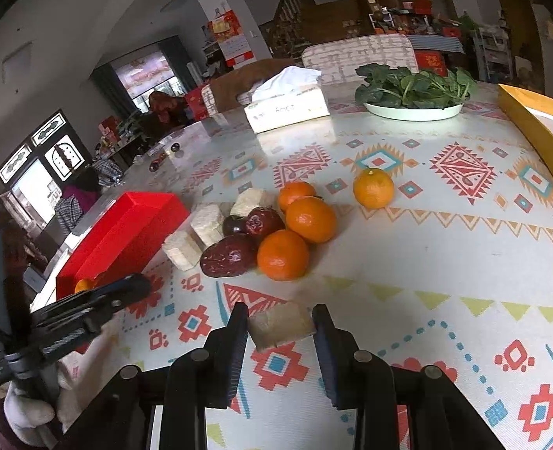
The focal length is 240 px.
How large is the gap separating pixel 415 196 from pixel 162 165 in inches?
23.26

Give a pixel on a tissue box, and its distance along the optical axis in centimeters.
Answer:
[288, 107], 37.2 centimeters

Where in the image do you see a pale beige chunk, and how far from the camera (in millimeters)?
(280, 326), 100 millimeters

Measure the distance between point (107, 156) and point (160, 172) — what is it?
4.412 metres

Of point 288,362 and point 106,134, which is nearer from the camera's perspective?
point 288,362

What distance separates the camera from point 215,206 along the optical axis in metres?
0.217

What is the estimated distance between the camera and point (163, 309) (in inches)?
7.49

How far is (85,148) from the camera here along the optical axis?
3689mm

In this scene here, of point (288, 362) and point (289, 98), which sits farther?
point (289, 98)

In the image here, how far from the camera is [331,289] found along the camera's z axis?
14.7 cm

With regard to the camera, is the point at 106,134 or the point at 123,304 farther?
the point at 106,134

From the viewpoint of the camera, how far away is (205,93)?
0.987 meters

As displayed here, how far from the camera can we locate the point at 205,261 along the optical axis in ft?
0.587

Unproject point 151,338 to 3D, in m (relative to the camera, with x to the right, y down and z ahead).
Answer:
(-0.109, 0.095, 0.170)

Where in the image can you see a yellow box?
[551,142]

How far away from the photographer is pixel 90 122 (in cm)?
367.4

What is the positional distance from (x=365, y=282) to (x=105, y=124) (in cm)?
484.3

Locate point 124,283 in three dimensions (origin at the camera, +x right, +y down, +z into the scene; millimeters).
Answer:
(-129, 46, 168)

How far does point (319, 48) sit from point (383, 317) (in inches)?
35.94

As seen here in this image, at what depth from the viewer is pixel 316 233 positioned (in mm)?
159
